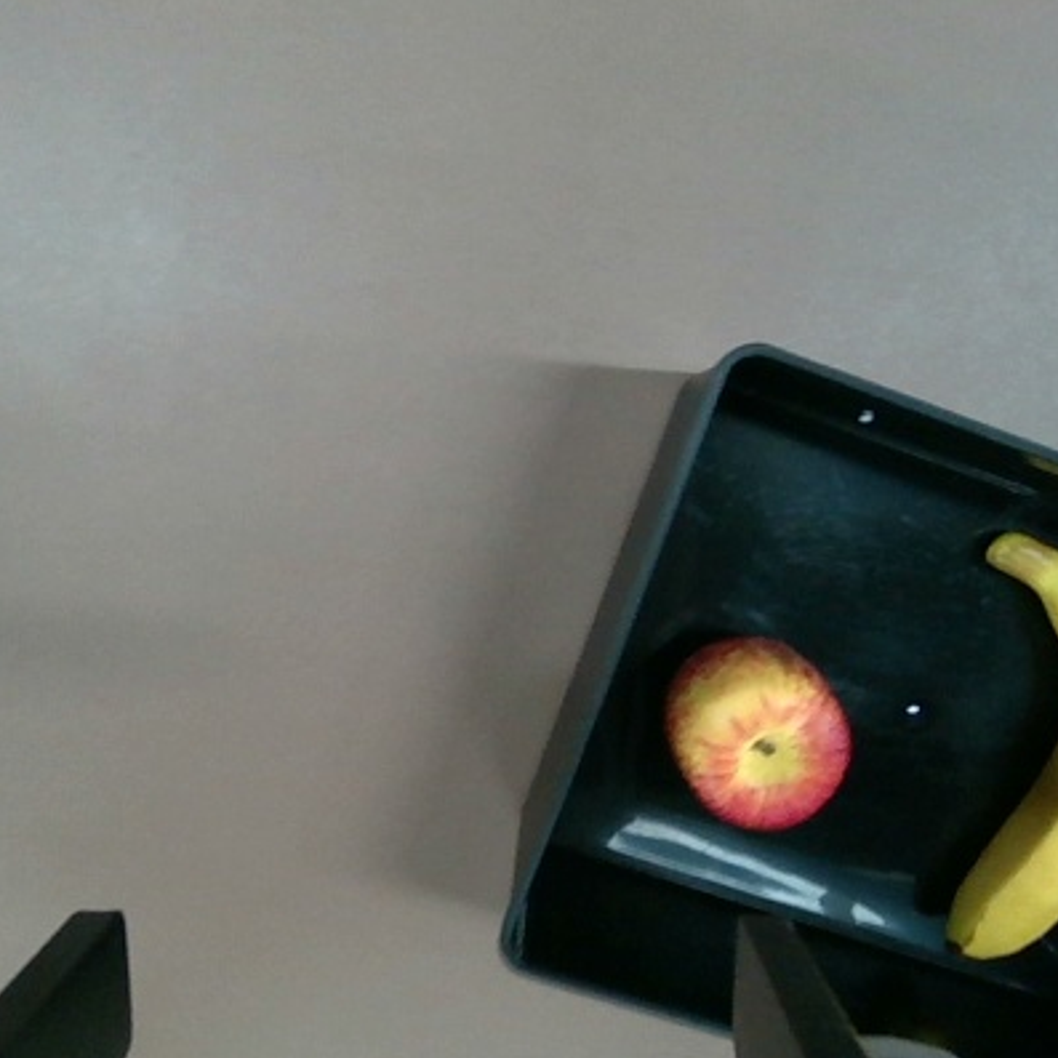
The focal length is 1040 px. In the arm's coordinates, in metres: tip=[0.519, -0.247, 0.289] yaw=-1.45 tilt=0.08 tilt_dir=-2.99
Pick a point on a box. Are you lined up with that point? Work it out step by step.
Box: at (630, 731)
Where the gripper would land: (470, 607)
Offset right in the image ≈ 0.070 m
Offset up in the image ≈ -0.060 m
Image right, in the arm's axes = (cos(yaw), sin(yaw)) = (cos(-1.45), sin(-1.45)) = (0.121, -0.993)
Image up, in the arm's axes = (-sin(yaw), cos(yaw)) = (0.993, 0.121)
Move = offset right × image right + offset up × image up = 0.070 × (0.121, -0.993) + (-0.060) × (0.993, 0.121) = (-0.051, -0.077) m
Target = tip + move = (0.519, -0.247) + (-0.051, -0.077) = (0.468, -0.324) m
Length of the move = √((-0.051)² + (-0.077)²) = 0.092 m
Lined up (within 0.02 m)? 0.092 ≥ 0.02, so no
